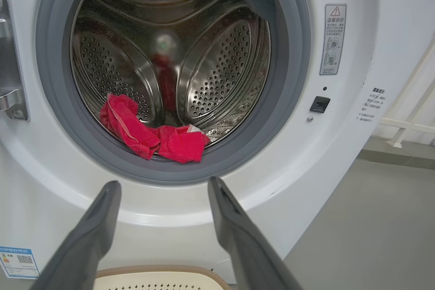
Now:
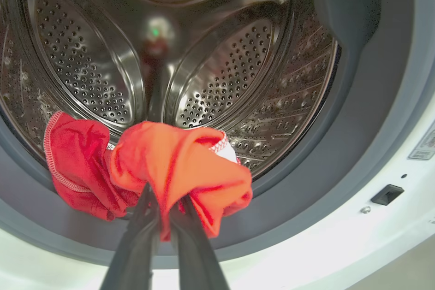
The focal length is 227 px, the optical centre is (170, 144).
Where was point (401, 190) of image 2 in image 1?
[327, 99]
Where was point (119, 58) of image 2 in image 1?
[139, 69]
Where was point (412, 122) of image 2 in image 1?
[304, 48]
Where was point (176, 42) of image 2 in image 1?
[178, 50]
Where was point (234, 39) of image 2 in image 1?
[221, 39]
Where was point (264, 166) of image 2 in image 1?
[246, 113]
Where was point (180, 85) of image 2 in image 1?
[186, 82]
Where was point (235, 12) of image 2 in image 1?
[218, 19]
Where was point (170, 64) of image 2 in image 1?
[176, 67]
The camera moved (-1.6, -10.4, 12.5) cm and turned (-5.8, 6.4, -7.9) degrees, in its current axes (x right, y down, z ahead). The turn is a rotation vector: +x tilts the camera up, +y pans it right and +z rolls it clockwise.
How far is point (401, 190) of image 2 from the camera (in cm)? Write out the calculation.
Same point in image 1: (327, 99)
Lens distortion: too large to triangulate
Estimated depth ≈ 18.6 cm
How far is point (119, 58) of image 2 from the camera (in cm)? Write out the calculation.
Same point in image 1: (139, 69)
Lens distortion: small
Corrected for the turn = (139, 69) rotated by (5.8, -6.4, 7.9) degrees = (124, 35)
Disparity in y = 35 - 58 = -23 px
Pixels from centre = 35 - 144 = -109 px
Depth = (focal length × move down - pixels from centre × move ahead) / disparity = (227 × (-10.4) - (-109) × 12.5) / (-23) = (-2360.8 - (-1362.5)) / (-23) = -998.3 / (-23) = 43.4 cm
